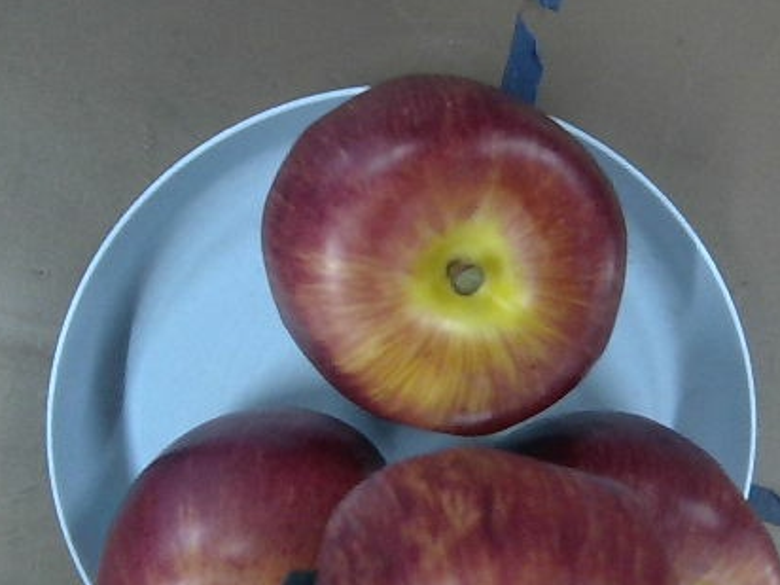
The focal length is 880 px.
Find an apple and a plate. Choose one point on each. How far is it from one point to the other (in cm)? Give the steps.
Apple: pixel (445, 230), depth ≈ 16.7 cm
Plate: pixel (171, 343), depth ≈ 23.5 cm
Difference across the image ≈ 7.4 cm
Depth difference = 23.5 − 16.7 = 6.8 cm
Total distance = √(difference across the image² + depth difference²) = √(7.4² + 6.8²) = 10.0 cm
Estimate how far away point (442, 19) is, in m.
0.229
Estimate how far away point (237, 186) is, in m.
0.224
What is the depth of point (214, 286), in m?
0.233
